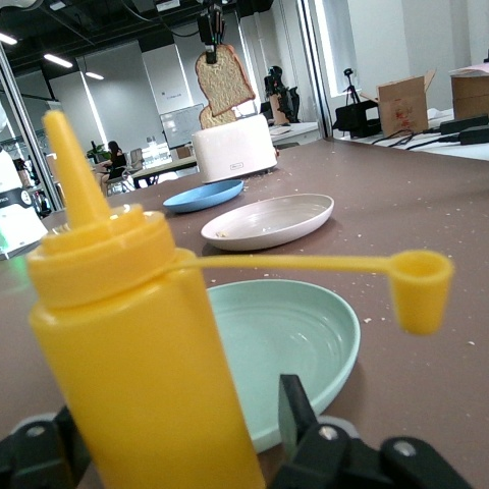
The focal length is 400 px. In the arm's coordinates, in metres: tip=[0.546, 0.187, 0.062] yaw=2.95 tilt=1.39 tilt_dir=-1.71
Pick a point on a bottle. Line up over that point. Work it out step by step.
Bottle: at (127, 337)
Spot straight below the gripper: below the image
Gap right in the image ≈ 0.005 m
Gap up in the image ≈ -0.059 m, ignoring height (the point only appears above the landing spot because of the viewpoint)
Image right, in the arm's axes = (cos(yaw), sin(yaw)) = (cos(2.95), sin(2.95)) = (-0.982, 0.190)
Image up, in the arm's axes = (-sin(yaw), cos(yaw)) = (-0.190, -0.982)
Move = gap right · image right + gap up · image up = 0.005 · (-0.982, 0.190) + (-0.059) · (-0.190, -0.982) = (0.006, 0.059) m
New position = tip + move = (0.546, 0.187) + (0.006, 0.059) = (0.552, 0.246) m
Distance to move = √(0.006² + 0.059²) = 0.059 m
Lined up before the move (within 0.02 m)? 0.059 ≥ 0.02, so no
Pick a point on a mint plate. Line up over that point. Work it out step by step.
Mint plate: at (290, 337)
Spot straight below the gripper: below the image
Gap right in the image ≈ 0.048 m
Gap up in the image ≈ 0.125 m
Image right, in the arm's axes = (cos(yaw), sin(yaw)) = (cos(2.95), sin(2.95)) = (-0.982, 0.190)
Image up, in the arm's axes = (-sin(yaw), cos(yaw)) = (-0.190, -0.982)
Move = gap right · image right + gap up · image up = 0.048 · (-0.982, 0.190) + 0.125 · (-0.190, -0.982) = (-0.071, -0.114) m
New position = tip + move = (0.546, 0.187) + (-0.071, -0.114) = (0.475, 0.073) m
Distance to move = √((-0.071)² + (-0.114)²) = 0.134 m
Lined up before the move (within 0.02 m)? 0.134 ≥ 0.02, so no
